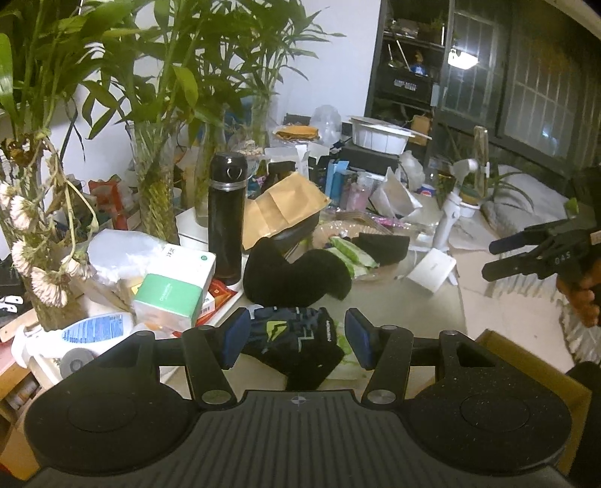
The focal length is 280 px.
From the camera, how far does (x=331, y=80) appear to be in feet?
4.33

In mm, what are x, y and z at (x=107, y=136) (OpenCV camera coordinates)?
(-679, -406, 765)

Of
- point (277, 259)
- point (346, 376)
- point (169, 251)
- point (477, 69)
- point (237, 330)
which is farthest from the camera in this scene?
point (477, 69)

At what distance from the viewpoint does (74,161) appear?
25.91 inches

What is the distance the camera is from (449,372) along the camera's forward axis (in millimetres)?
64

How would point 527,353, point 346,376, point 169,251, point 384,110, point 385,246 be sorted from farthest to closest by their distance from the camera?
1. point 384,110
2. point 385,246
3. point 169,251
4. point 346,376
5. point 527,353

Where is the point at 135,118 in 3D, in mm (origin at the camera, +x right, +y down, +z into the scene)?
(-261, -212, 356)

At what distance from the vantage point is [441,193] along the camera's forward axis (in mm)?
1533

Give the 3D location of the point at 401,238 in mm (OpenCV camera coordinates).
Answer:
(250, -27, 639)

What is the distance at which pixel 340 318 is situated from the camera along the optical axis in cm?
48.9

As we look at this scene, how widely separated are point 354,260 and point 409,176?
787 mm

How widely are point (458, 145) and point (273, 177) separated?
66.90 inches

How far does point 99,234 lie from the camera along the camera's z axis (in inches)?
17.19

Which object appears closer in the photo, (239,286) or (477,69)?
(239,286)

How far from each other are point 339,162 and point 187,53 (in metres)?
0.59

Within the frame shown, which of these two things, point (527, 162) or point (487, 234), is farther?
point (527, 162)

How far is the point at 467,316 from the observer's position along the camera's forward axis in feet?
3.92

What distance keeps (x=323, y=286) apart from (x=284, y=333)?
0.18 m

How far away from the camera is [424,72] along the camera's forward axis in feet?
3.82

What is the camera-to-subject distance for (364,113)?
53.63 inches

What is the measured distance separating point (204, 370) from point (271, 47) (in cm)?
82.7

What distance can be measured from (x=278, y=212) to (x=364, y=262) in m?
0.21

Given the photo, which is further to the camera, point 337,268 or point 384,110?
point 384,110
